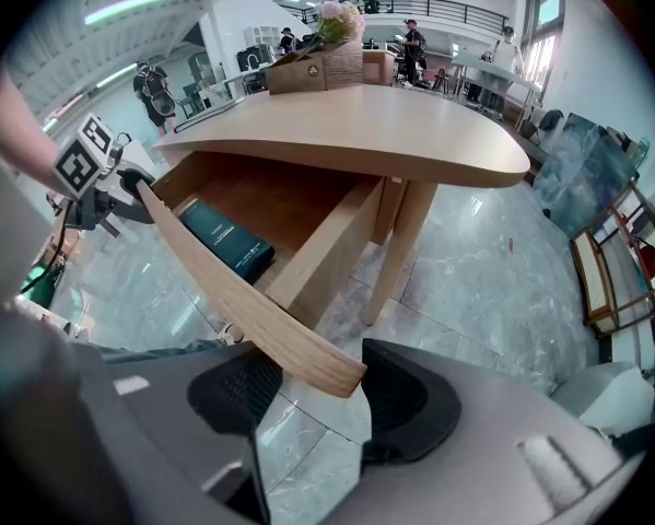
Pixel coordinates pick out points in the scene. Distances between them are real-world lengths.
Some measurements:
### Work out how far point (x=439, y=296) is from point (x=441, y=275). Reply in plain English.
About 83 mm, straight-line.

### Let me know the depth of point (x=243, y=123). Reply in plain English.
Estimated at 139 mm.

### In terms of distance from the camera, does point (x=395, y=279) exceed point (x=173, y=277)?
No

### Which lies at the greater depth: point (x=439, y=296) or point (x=322, y=211)? Reply in plain English.
I'd go with point (x=439, y=296).

